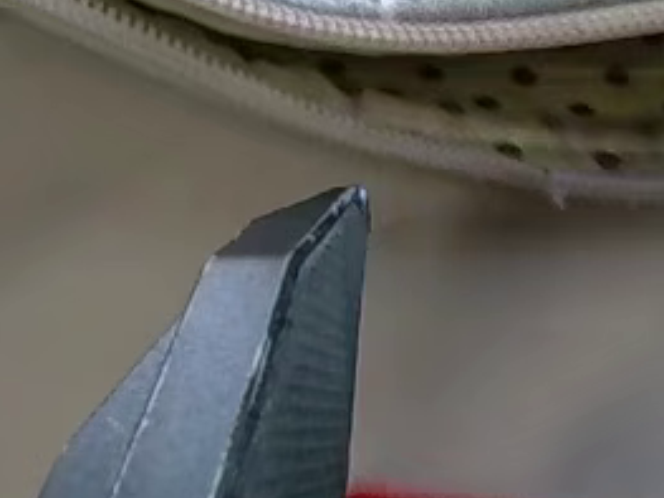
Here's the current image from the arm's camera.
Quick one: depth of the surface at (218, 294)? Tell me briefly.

The range from the camera to the surface at (218, 294) is 79 mm.

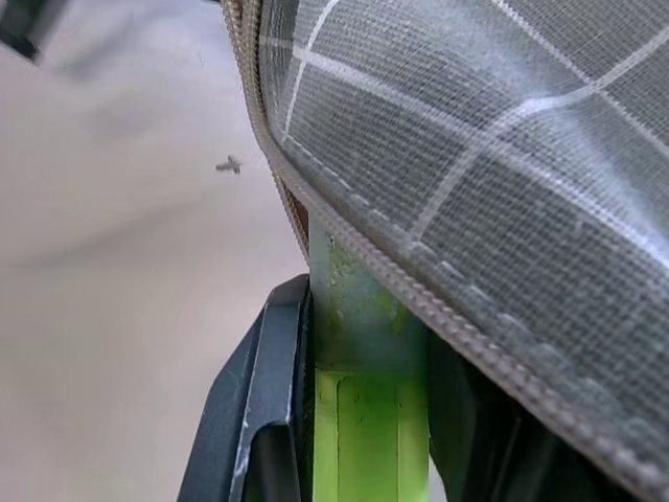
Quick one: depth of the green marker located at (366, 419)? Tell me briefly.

The range from the camera to the green marker located at (366, 419) is 79 mm.

